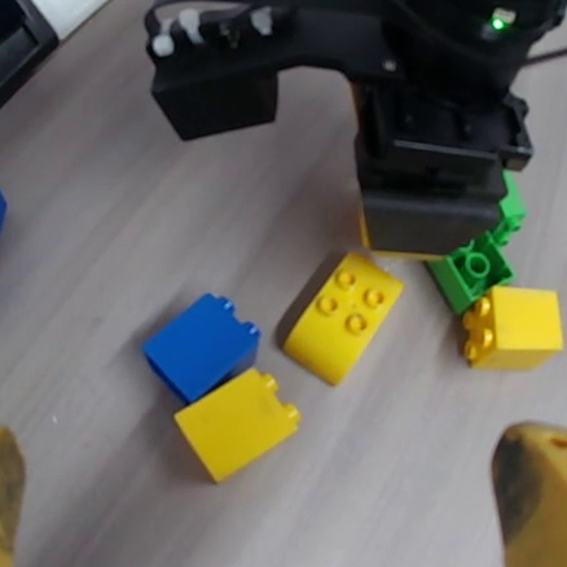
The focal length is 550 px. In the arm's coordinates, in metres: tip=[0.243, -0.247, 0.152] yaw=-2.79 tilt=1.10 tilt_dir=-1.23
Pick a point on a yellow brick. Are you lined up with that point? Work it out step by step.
Yellow brick: at (241, 420)
Going straight down, the gripper lands at: (235, 511)
Gap right in the image ≈ 0.001 m
Gap up in the image ≈ 0.036 m
Image right, in the arm's axes = (cos(yaw), sin(yaw)) = (cos(-2.79), sin(-2.79)) = (-0.939, -0.344)
Image up, in the arm's axes = (-sin(yaw), cos(yaw)) = (0.344, -0.939)
Move = gap right * image right + gap up * image up = 0.001 * (-0.939, -0.344) + 0.036 * (0.344, -0.939) = (0.011, -0.034) m
New position = tip + move = (0.243, -0.247) + (0.011, -0.034) = (0.254, -0.281) m
Length of the move = sqrt(0.011^2 + (-0.034)^2) = 0.036 m
Lined up (within 0.02 m)? 0.036 >= 0.02, so no
